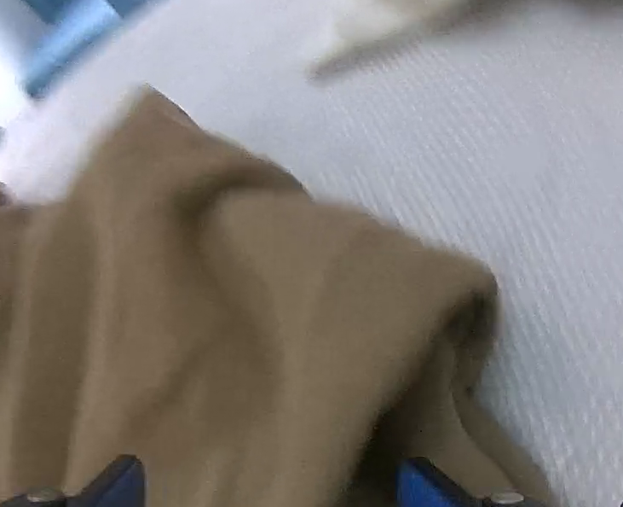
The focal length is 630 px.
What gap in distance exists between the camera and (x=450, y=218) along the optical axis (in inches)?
10.28

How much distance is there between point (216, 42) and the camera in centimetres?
52.8

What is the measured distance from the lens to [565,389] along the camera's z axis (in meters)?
0.196

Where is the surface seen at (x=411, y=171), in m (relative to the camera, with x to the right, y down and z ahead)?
(0.046, -0.038, 0.288)

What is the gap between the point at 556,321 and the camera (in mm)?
212

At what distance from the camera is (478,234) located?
249mm

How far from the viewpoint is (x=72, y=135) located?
0.595 m

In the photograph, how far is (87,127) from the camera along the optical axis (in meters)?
0.584

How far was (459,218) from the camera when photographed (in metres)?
0.258

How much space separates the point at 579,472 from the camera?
7.03 inches
